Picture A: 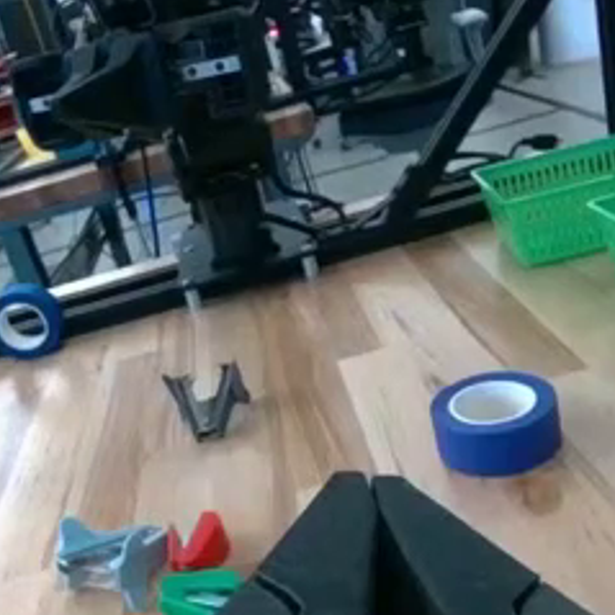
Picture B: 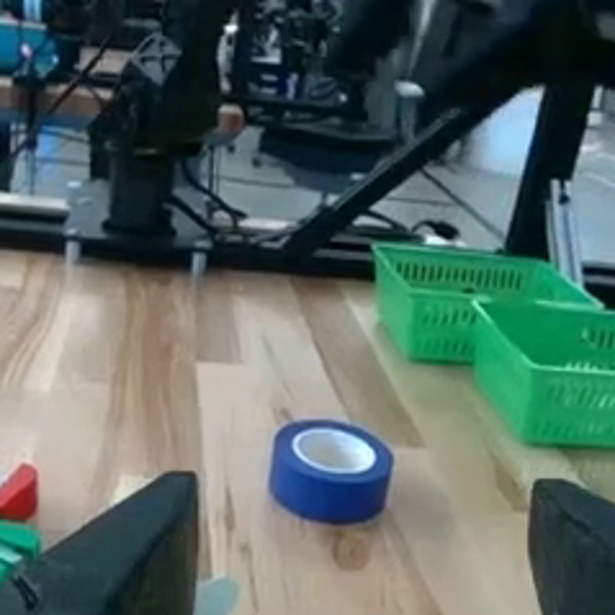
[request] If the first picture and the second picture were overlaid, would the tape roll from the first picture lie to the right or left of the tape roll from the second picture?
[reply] right
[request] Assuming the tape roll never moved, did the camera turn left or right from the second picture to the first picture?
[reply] left
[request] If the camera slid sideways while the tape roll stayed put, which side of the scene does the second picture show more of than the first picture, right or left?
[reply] right
